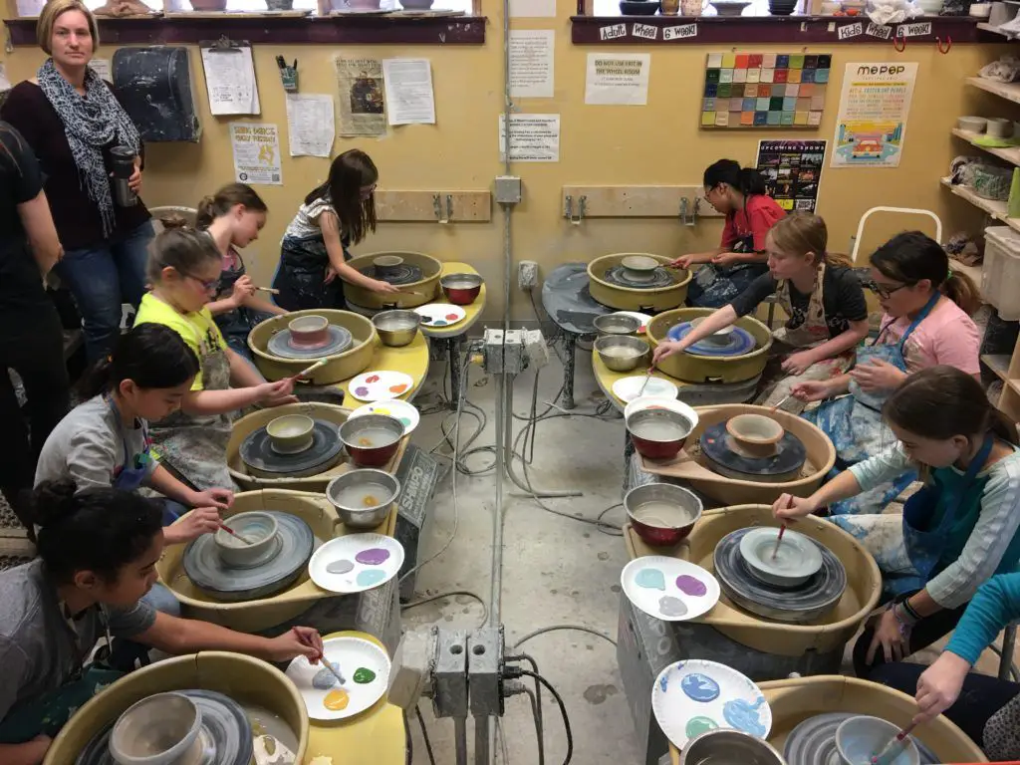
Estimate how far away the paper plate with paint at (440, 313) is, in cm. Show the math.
Edges: (415, 312), (466, 312)
True size ~ 25.3 cm
Size in pixels = 466 - 415 = 51 px
Focal length ~ 770 px
Depth = focal length * true size / size in pixels = 770 * 25.3 / 51 = 382.0 cm
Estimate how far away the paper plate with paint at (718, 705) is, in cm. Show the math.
Edges: (651, 705), (769, 705)
True size ~ 27.1 cm
Size in pixels = 769 - 651 = 118 px
Depth = focal length * true size / size in pixels = 770 * 27.1 / 118 = 176.8 cm
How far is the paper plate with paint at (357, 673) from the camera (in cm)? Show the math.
Edges: (302, 698), (387, 653)
True size ~ 23.1 cm
Size in pixels = sqrt((387 - 302)**2 + (698 - 653)**2) = 96 px
Depth = focal length * true size / size in pixels = 770 * 23.1 / 96 = 185.3 cm
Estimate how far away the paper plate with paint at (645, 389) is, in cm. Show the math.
Edges: (612, 392), (676, 385)
True size ~ 25.9 cm
Size in pixels = sqrt((676 - 612)**2 + (392 - 385)**2) = 64 px
Depth = focal length * true size / size in pixels = 770 * 25.9 / 64 = 311.6 cm
